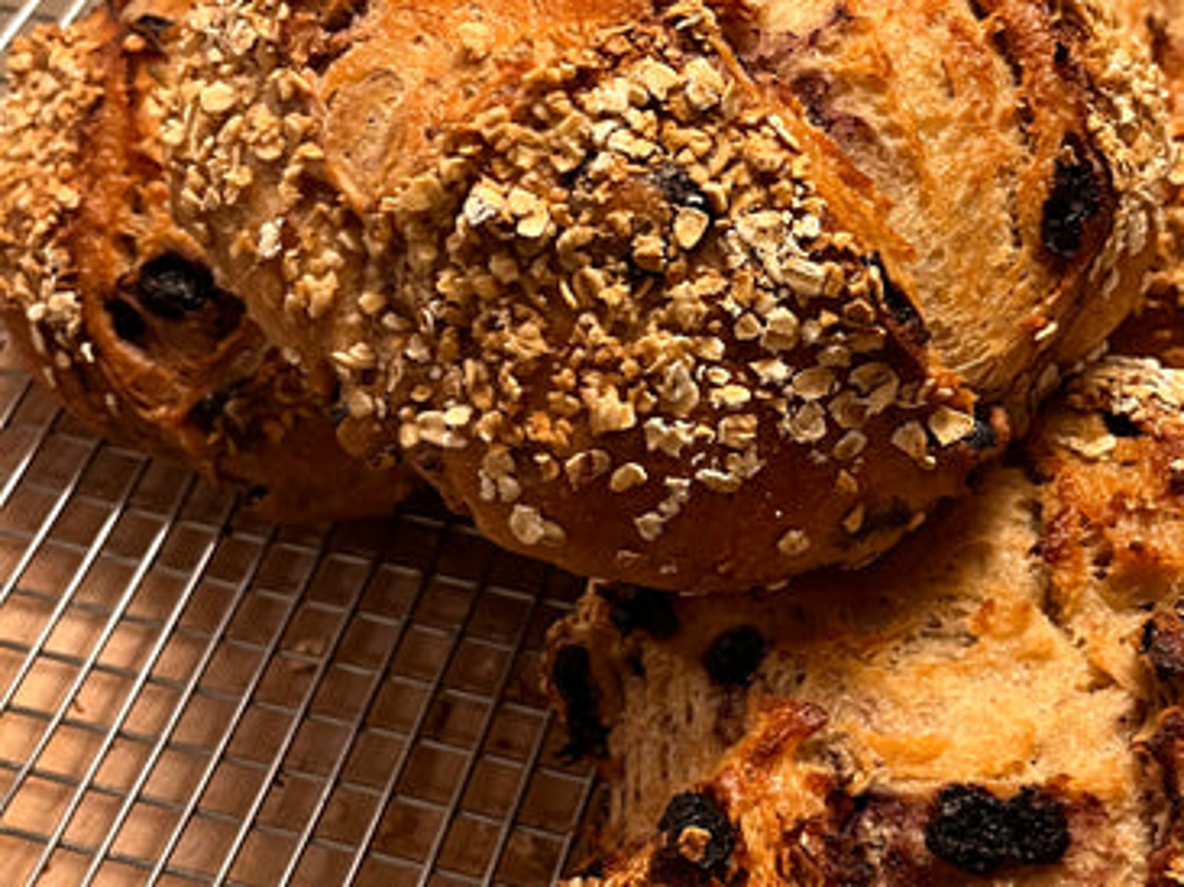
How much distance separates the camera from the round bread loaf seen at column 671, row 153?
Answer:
roughly 0.406 m
